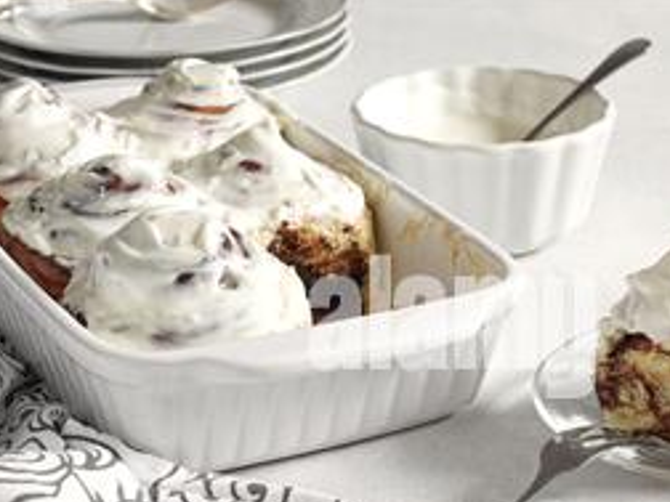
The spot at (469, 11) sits 1.80 metres from the camera.
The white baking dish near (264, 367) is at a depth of 1.10 metres.
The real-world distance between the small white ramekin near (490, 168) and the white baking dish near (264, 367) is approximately 0.25 metres.
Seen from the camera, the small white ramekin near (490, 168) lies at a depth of 1.32 metres.
